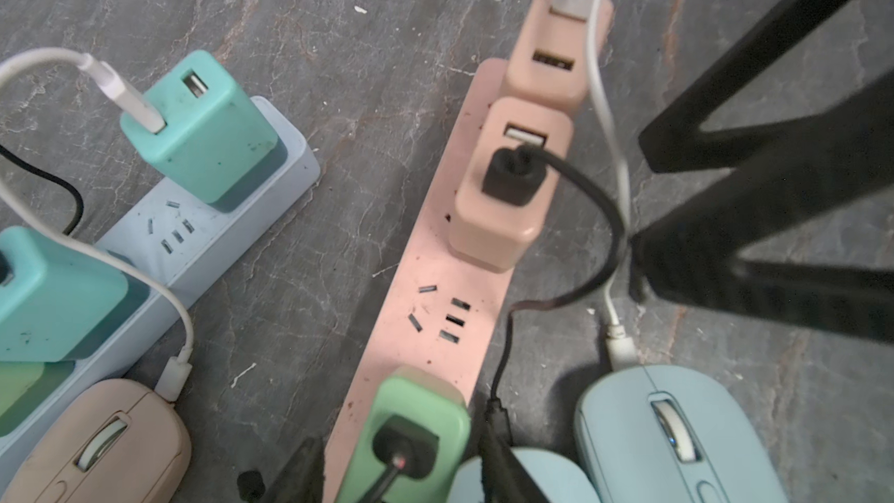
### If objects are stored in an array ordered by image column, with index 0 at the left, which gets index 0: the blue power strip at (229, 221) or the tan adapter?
The blue power strip

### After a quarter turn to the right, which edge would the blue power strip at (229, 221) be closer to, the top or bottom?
Top

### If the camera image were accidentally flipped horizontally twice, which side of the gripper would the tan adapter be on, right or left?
Right

